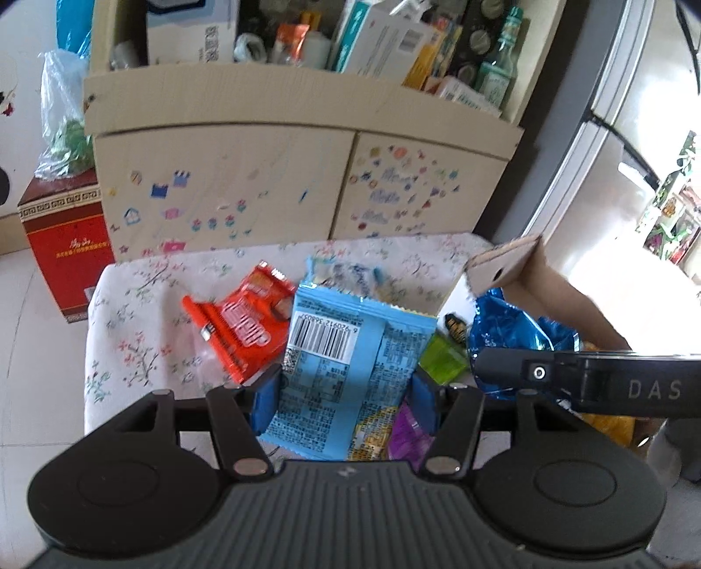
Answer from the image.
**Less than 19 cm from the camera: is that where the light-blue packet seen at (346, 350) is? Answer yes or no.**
Yes.

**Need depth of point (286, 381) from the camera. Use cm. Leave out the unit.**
13.6

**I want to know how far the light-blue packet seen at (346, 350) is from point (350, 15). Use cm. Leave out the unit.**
30.8

